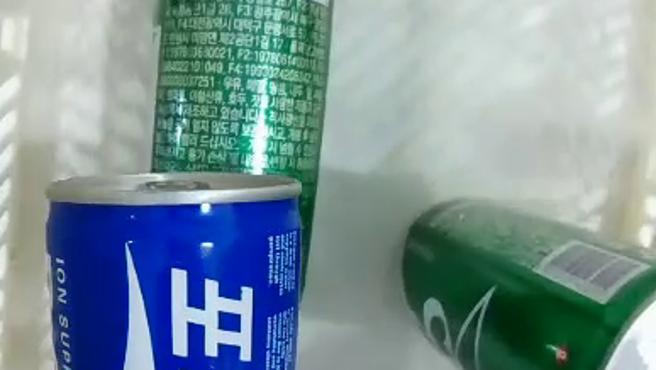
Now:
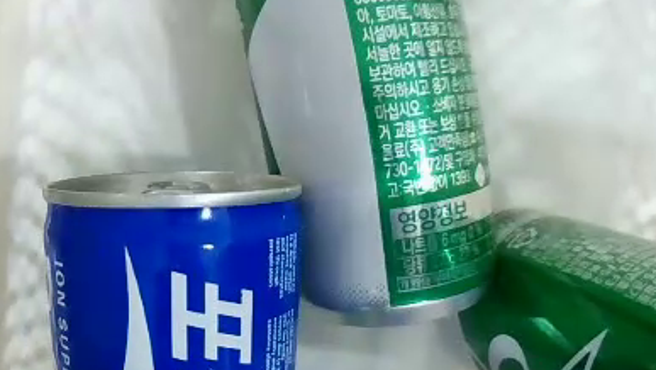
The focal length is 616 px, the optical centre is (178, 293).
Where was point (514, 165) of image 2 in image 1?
[464, 162]
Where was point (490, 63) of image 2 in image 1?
[443, 78]
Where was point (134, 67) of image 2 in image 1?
[150, 86]
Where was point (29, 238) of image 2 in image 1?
hidden
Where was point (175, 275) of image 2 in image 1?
moved
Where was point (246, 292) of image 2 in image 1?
moved
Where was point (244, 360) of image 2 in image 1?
moved
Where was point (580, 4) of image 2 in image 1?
[524, 24]
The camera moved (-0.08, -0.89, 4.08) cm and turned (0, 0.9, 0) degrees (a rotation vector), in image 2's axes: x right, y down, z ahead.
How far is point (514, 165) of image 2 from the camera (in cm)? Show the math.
Same point in image 1: (464, 162)
Lens distortion: too large to triangulate
Estimated depth: about 16.3 cm
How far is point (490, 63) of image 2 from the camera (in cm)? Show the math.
Same point in image 1: (443, 78)
Lens distortion: too large to triangulate
Estimated depth: about 15.5 cm
